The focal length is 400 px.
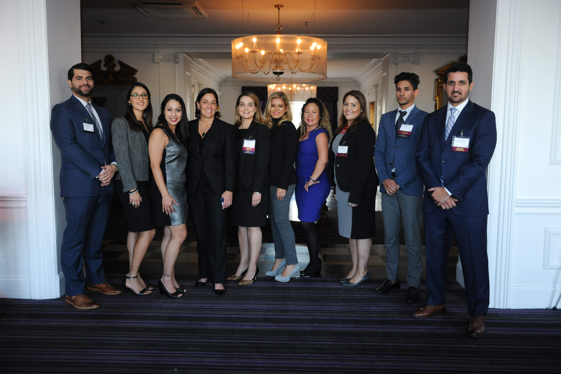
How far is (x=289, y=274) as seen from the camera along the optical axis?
3.54 m

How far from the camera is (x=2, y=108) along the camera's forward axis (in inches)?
119

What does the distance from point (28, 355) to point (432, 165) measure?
2.72 m

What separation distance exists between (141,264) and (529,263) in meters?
3.45

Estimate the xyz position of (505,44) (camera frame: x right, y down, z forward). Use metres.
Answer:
(1.60, -1.02, 2.87)

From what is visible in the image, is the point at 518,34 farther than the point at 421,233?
No

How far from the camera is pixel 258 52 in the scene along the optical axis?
20.4ft

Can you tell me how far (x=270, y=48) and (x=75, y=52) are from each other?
10.8 ft

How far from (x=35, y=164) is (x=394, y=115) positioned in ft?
9.17

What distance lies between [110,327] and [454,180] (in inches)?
95.3

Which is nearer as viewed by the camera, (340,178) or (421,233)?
(340,178)

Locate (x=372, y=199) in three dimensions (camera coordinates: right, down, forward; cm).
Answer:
(78, 10, 340)

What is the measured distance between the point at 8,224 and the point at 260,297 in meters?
2.02

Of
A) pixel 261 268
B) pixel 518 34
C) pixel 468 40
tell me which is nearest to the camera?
pixel 518 34

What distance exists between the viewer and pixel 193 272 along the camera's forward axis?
12.6ft

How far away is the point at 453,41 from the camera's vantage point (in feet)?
27.5

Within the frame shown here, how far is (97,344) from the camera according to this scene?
2414 millimetres

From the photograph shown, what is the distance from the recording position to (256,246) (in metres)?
3.41

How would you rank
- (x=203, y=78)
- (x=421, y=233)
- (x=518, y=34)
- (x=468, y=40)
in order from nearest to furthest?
(x=518, y=34), (x=468, y=40), (x=421, y=233), (x=203, y=78)

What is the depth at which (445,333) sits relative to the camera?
2.59 meters

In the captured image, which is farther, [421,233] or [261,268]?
[421,233]

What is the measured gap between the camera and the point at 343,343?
245cm

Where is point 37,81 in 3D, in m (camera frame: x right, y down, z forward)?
(-1.80, -0.78, 2.99)
